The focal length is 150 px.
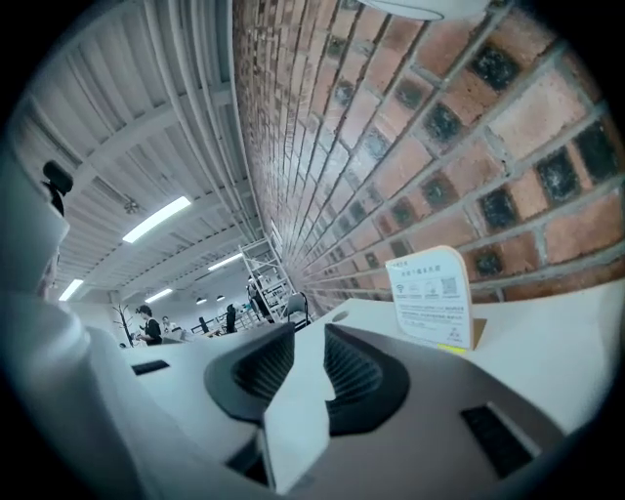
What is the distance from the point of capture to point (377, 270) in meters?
0.37

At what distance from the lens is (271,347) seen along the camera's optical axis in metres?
0.07

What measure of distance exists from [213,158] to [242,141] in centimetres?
43.5

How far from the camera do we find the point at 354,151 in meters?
0.26

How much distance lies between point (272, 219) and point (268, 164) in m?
0.77

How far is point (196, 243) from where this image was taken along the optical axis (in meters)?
3.45

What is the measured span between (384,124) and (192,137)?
1.81 metres

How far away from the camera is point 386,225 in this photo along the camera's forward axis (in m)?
0.28

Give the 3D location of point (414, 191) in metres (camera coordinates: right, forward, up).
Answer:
(0.162, 0.195, 0.089)

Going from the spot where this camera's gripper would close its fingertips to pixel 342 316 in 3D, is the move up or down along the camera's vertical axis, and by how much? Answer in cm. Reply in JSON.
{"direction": "down", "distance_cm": 14.4}

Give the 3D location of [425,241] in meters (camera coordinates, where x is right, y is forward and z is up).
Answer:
(0.194, 0.214, 0.012)

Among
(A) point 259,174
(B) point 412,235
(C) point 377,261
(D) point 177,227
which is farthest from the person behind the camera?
(D) point 177,227

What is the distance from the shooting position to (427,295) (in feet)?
0.50

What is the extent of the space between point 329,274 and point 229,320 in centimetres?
355.7

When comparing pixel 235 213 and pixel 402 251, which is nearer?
pixel 402 251

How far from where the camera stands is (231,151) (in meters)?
1.82

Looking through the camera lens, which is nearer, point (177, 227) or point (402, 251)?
point (402, 251)

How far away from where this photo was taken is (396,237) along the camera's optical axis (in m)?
0.27

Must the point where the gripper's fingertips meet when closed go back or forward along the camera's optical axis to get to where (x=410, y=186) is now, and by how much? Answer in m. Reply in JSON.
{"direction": "forward", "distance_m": 0.090}

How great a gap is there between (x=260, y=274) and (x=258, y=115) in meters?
2.84

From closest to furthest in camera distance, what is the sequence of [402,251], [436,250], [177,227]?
[436,250] → [402,251] → [177,227]

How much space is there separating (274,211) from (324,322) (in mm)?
1078

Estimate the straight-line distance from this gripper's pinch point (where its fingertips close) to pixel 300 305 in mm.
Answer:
1332

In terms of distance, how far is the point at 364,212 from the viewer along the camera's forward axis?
321 millimetres

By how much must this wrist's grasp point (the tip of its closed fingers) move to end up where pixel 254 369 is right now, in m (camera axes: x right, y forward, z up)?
(-0.021, -0.048, -0.007)

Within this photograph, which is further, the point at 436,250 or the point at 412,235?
the point at 412,235

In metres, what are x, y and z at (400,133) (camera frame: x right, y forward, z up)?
(0.132, 0.164, 0.170)
